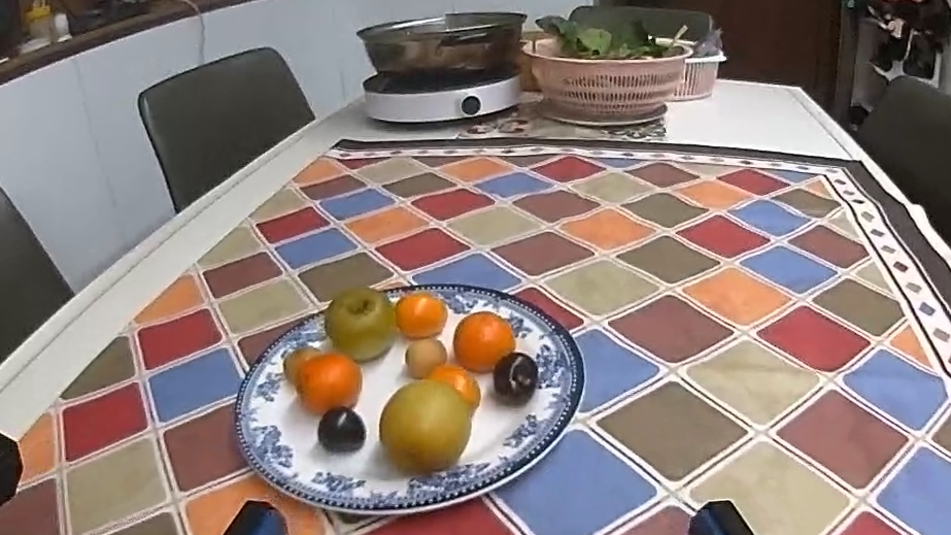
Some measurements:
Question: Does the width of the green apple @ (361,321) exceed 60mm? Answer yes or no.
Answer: no

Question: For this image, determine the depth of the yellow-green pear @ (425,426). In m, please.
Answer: 0.317m

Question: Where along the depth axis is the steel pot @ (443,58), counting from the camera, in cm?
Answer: 82.8cm

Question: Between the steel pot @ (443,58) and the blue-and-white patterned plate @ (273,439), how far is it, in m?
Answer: 0.655m

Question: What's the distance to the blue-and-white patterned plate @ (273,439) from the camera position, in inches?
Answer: 13.9in

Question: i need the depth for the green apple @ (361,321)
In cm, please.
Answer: 39.9cm

